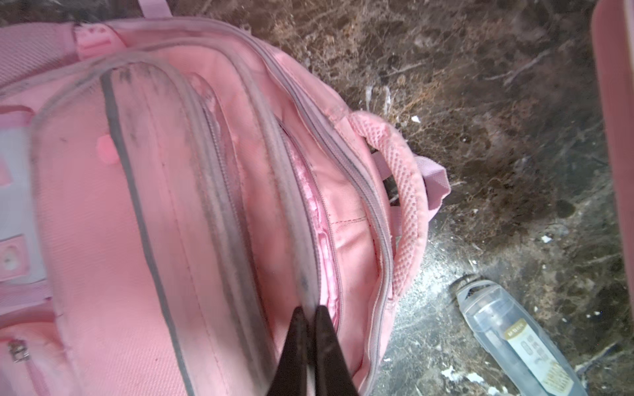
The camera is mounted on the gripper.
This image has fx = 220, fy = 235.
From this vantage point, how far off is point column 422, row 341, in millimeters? 212mm
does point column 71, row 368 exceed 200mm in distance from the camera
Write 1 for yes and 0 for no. 0
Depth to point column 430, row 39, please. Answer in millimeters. 204mm
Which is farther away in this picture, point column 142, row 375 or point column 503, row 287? point column 503, row 287
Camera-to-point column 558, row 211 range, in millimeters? 203mm
